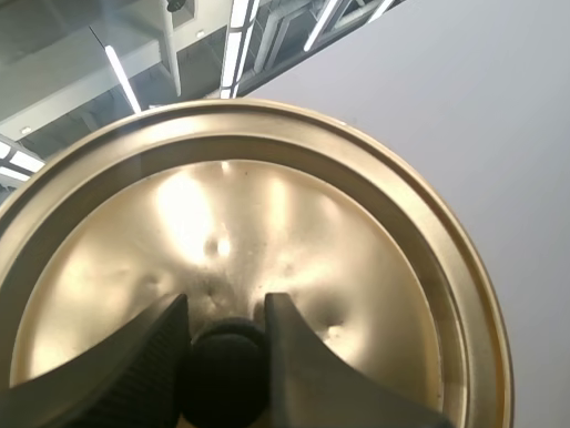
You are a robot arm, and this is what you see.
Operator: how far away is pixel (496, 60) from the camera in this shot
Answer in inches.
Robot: Its depth is about 16 in.
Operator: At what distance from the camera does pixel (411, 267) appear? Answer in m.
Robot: Approximately 0.14 m.
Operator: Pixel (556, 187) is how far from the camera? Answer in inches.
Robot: Depth: 15 in.
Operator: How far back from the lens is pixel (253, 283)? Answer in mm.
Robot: Estimated at 137 mm.
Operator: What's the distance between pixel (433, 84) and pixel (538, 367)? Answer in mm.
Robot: I get 261 mm.
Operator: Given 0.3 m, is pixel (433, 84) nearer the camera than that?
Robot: no
